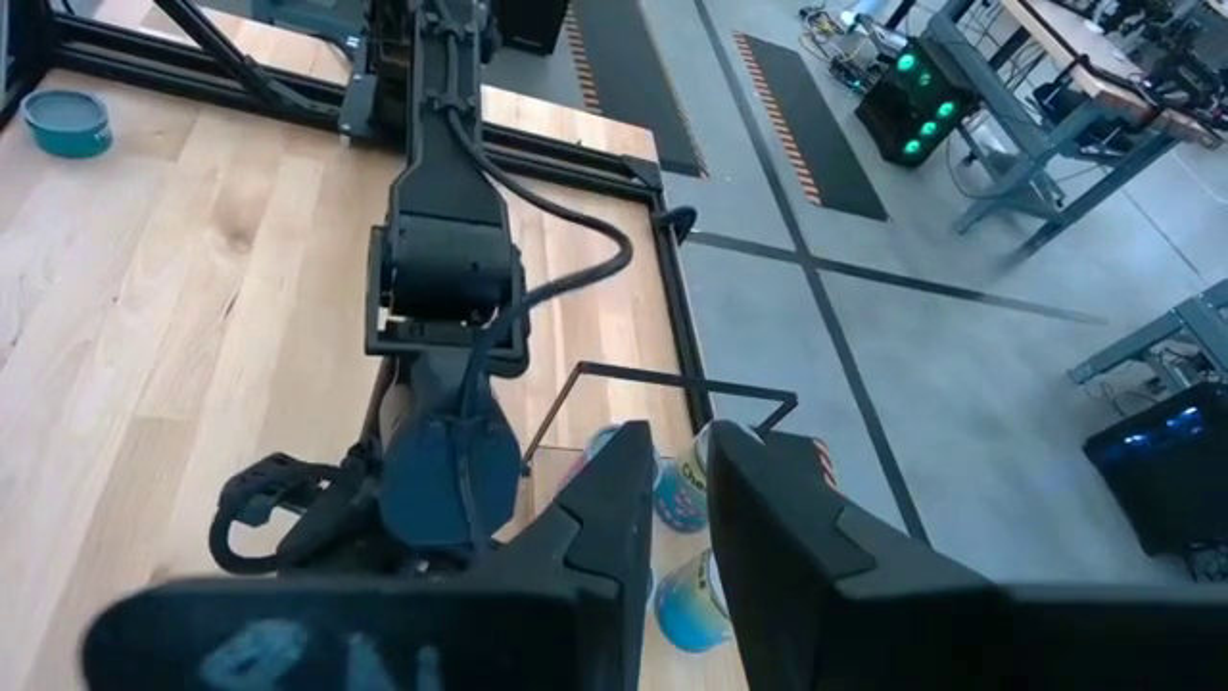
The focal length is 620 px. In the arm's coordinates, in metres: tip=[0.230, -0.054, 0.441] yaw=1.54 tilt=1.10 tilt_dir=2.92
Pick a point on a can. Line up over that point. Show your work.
Can: at (687, 601)
Spot straight below the gripper: below the picture
Gap right in the picture ≈ 0.188 m
Gap up in the picture ≈ 0.101 m
Picture right, in the arm's axes = (cos(yaw), sin(yaw)) = (cos(1.54), sin(1.54)) = (0.031, 1.000)
Picture up, in the arm's axes = (-sin(yaw), cos(yaw)) = (-1.000, 0.031)
Move = gap right × picture right + gap up × picture up = 0.188 × (0.031, 1.000) + 0.101 × (-1.000, 0.031) = (-0.095, 0.191) m
Target = tip + move = (0.230, -0.054) + (-0.095, 0.191) = (0.135, 0.137) m
Distance to move = √((-0.095)² + 0.191²) = 0.213 m
Already lined up (within 0.02 m)? 0.213 ≥ 0.02, so no
